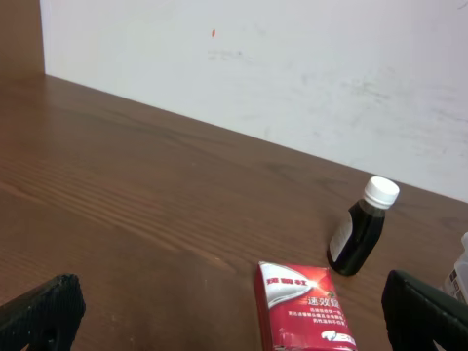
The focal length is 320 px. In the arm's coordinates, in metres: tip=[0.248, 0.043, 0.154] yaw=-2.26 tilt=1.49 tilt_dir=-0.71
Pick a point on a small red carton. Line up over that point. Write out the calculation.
Small red carton: pixel (304, 325)
Where the gripper would land: below the image
Gap right in the image ≈ 0.094 m
Gap up in the image ≈ 0.085 m
Image right, in the arm's axes = (cos(yaw), sin(yaw)) = (cos(-2.26), sin(-2.26)) = (-0.636, -0.772)
Image up, in the arm's axes = (-sin(yaw), cos(yaw)) = (0.772, -0.636)
Move = gap right * image right + gap up * image up = 0.094 * (-0.636, -0.772) + 0.085 * (0.772, -0.636) = (0.006, -0.127) m
Target = tip + move = (0.248, 0.043) + (0.006, -0.127) = (0.254, -0.084) m
Length of the move = sqrt(0.006^2 + (-0.127)^2) = 0.127 m
Lined up before moving (within 0.02 m)? 0.127 >= 0.02, so no
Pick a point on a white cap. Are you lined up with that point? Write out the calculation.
White cap: pixel (382, 189)
Where the gripper would land: below the image
Gap right in the image ≈ 0.171 m
Gap up in the image ≈ 0.194 m
Image right, in the arm's axes = (cos(yaw), sin(yaw)) = (cos(-2.26), sin(-2.26)) = (-0.636, -0.772)
Image up, in the arm's axes = (-sin(yaw), cos(yaw)) = (0.772, -0.636)
Move = gap right * image right + gap up * image up = 0.171 * (-0.636, -0.772) + 0.194 * (0.772, -0.636) = (0.041, -0.255) m
Target = tip + move = (0.248, 0.043) + (0.041, -0.255) = (0.289, -0.212) m
Length of the move = sqrt(0.041^2 + (-0.255)^2) = 0.258 m
Lined up (within 0.02 m)? 0.258 >= 0.02, so no
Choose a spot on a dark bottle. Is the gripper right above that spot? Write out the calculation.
Dark bottle: pixel (358, 232)
Where the gripper would land: below the image
Gap right in the image ≈ 0.167 m
Gap up in the image ≈ 0.188 m
Image right, in the arm's axes = (cos(yaw), sin(yaw)) = (cos(-2.26), sin(-2.26)) = (-0.636, -0.772)
Image up, in the arm's axes = (-sin(yaw), cos(yaw)) = (0.772, -0.636)
Move = gap right * image right + gap up * image up = 0.167 * (-0.636, -0.772) + 0.188 * (0.772, -0.636) = (0.039, -0.248) m
Target = tip + move = (0.248, 0.043) + (0.039, -0.248) = (0.287, -0.205) m
Length of the move = sqrt(0.039^2 + (-0.248)^2) = 0.251 m
Lined up (within 0.02 m)? 0.251 >= 0.02, so no
